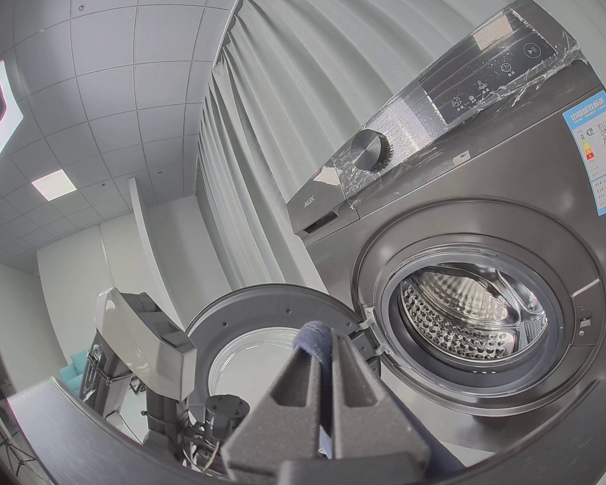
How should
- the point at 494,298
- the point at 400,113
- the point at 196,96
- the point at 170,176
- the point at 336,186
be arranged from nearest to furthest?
the point at 400,113, the point at 336,186, the point at 494,298, the point at 196,96, the point at 170,176

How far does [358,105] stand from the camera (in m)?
0.74

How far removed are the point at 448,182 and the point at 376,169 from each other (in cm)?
10.1

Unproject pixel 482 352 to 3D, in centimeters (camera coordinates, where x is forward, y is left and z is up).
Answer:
(33.8, -43.3, -28.5)

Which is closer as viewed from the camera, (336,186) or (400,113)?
(400,113)

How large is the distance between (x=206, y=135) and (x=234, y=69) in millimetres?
1086

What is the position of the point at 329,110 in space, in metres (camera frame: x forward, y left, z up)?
(0.854, -0.123, 0.656)

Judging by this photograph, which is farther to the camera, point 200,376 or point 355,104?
point 355,104

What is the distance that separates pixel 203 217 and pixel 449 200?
4.46 m

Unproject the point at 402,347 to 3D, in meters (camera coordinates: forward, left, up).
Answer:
(0.368, -0.207, -0.231)

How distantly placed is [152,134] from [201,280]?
8.852 ft

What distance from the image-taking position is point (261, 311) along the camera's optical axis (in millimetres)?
378

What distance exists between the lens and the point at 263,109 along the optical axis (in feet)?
4.02

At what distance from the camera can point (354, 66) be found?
67.4 cm

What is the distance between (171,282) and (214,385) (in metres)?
3.93

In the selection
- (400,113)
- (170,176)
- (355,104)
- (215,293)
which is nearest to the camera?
(400,113)

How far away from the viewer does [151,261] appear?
9.029ft

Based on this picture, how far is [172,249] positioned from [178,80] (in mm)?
3064

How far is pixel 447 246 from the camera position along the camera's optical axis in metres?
0.23

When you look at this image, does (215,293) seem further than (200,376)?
Yes

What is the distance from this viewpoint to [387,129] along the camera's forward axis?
0.739ft

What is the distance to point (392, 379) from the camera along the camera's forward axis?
42.9 centimetres

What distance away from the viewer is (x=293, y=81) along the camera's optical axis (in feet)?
3.11
